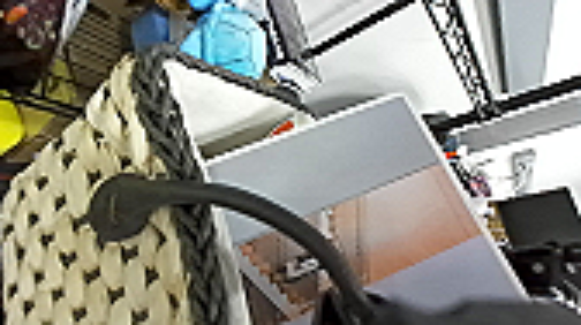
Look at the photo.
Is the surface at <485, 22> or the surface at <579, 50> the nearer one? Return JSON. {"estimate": "surface at <485, 22>"}
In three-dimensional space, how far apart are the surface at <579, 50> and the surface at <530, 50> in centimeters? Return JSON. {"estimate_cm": 19.5}
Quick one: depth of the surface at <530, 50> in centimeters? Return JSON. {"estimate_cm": 96.9}
